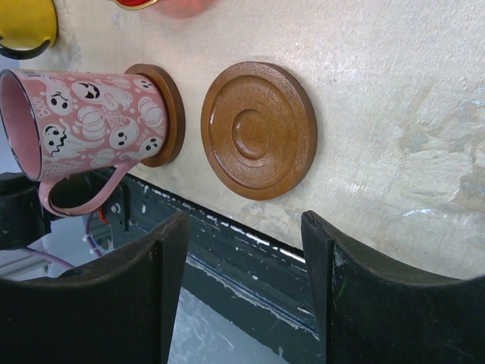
Query: If the gripper traveled in a straight line from the camera to each object, which trip would be shorter, the pink mug at (x=71, y=123) or the yellow mug at (x=27, y=20)?
Result: The pink mug.
Query: Which half of the frame is the worse place to drop a tool that must not touch the yellow mug at (x=27, y=20), right or left?
Result: Left.
Query: From the middle of the image, which direction, left or right, should a sideways sweep go so that it meets the pink mug at (x=71, y=123) on its way to the border?
Result: Left.
Query: For someone being photographed and looking back at this camera, is the yellow mug at (x=27, y=20) on their left or right?
Result: Right.
